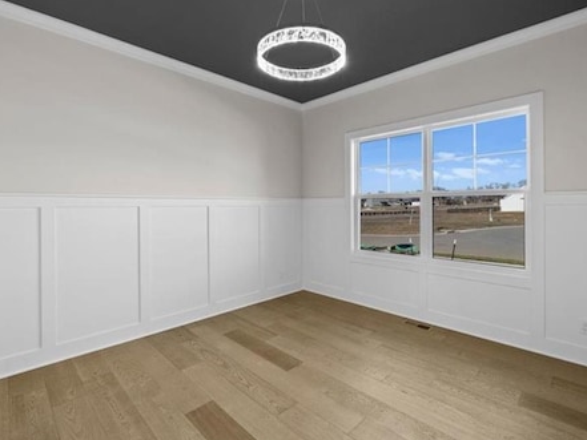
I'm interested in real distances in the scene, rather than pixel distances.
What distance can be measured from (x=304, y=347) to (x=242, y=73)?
2.91 meters

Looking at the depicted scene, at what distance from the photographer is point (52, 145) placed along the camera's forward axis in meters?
2.55

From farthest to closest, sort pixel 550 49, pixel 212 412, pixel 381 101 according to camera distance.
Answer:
pixel 381 101
pixel 550 49
pixel 212 412

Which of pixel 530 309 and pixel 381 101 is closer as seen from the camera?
pixel 530 309

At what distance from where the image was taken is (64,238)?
2627 mm

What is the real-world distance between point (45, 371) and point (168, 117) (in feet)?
7.84

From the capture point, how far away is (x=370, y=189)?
13.3 ft

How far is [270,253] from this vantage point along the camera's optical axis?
4.32m

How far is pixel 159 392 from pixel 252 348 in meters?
0.84

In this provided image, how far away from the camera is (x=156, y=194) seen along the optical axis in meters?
3.19

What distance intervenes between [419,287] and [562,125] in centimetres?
193

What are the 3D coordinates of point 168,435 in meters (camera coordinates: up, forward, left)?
(-1.17, 1.81, 0.69)

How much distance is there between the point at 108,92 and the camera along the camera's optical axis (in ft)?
9.25

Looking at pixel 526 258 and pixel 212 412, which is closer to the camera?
pixel 212 412

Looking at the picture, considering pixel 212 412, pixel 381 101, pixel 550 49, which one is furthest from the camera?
pixel 381 101

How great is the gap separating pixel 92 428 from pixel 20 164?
1926 mm

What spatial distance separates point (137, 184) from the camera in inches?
120

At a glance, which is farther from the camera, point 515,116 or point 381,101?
point 381,101

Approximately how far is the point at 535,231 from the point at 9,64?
14.3ft

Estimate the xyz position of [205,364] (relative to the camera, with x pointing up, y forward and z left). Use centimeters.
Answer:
(-112, 257, 69)

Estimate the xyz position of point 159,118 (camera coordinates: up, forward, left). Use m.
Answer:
(1.02, 3.17, 1.34)

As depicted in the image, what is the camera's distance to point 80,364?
2570 mm

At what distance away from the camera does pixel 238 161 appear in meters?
3.92
